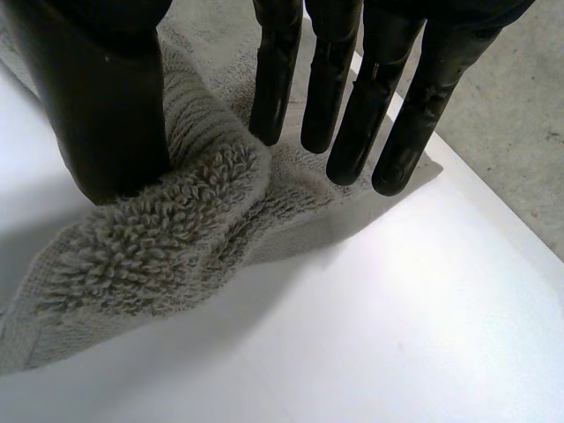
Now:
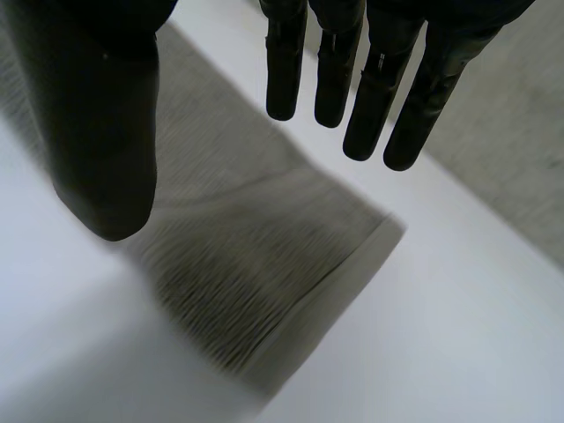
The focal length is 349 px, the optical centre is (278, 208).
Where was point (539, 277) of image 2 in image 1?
[527, 248]
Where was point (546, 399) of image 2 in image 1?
[538, 364]
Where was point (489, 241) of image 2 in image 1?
[483, 210]
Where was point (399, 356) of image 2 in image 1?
[405, 316]
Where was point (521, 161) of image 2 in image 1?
[518, 131]
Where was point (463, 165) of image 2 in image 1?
[459, 133]
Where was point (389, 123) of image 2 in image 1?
hidden
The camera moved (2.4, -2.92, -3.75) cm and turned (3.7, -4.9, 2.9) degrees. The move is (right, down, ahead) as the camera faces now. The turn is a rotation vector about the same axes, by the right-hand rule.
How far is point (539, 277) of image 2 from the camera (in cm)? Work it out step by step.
In image 1: (527, 248)
Lens distortion: small
Corrected for the turn = (527, 248) rotated by (-3.7, 4.9, -2.9) degrees = (580, 260)
Parallax in x = 580 - 539 = 41 px
Pixels from centre = 580 - 278 = 302 px
Depth = (focal length × move right - pixels from centre × move ahead) / parallax = (349 × 2.4 - 302 × (-3.75)) / 41 = (837.6 - (-1132.5)) / 41 = 1970.1 / 41 = 48.1 cm
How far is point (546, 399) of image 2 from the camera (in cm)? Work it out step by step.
In image 1: (538, 364)
Lens distortion: small
Corrected for the turn = (538, 364) rotated by (-3.7, 4.9, -2.9) degrees = (607, 389)
Parallax in x = 607 - 546 = 61 px
Pixels from centre = 607 - 278 = 329 px
Depth = (focal length × move right - pixels from centre × move ahead) / parallax = (349 × 2.4 - 329 × (-3.75)) / 61 = (837.6 - (-1233.75)) / 61 = 2071.35 / 61 = 34.0 cm
